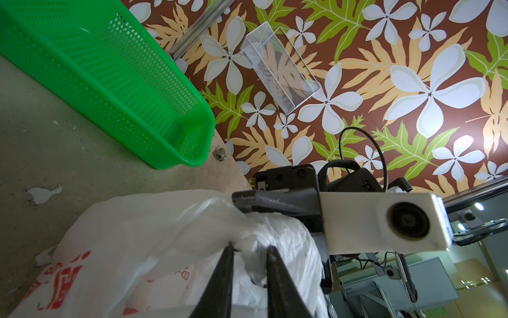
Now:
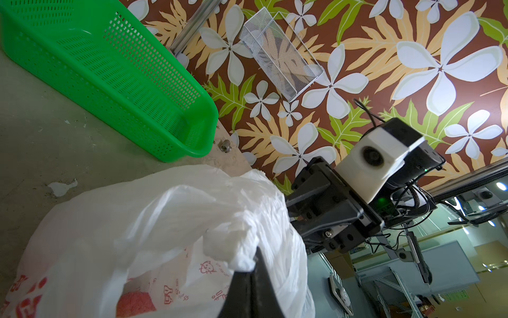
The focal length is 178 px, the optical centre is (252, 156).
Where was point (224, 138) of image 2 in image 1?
[219, 147]
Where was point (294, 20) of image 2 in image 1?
[294, 36]
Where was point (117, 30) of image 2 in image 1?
[117, 31]
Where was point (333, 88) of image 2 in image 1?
[329, 104]
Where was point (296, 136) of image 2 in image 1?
[291, 148]
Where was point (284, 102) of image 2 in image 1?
[281, 115]
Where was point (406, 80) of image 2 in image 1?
[398, 102]
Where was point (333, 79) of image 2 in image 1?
[329, 95]
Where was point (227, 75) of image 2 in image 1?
[225, 84]
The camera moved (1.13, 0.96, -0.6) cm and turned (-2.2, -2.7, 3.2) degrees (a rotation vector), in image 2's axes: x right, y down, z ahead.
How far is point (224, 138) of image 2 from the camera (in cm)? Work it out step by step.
Same point in image 1: (219, 147)
Lens distortion: small
With the camera's turn undone = (219, 147) rotated by (2.2, 2.7, -3.2) degrees = (227, 142)
Shift in y = 142 - 138 = 4 px, too small to triangulate
Depth by eye ≈ 69.9 cm
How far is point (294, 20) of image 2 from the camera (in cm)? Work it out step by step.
Same point in image 1: (294, 36)
Lens distortion: small, but non-square pixels can throw off triangulation
Depth by eye ≈ 63.4 cm
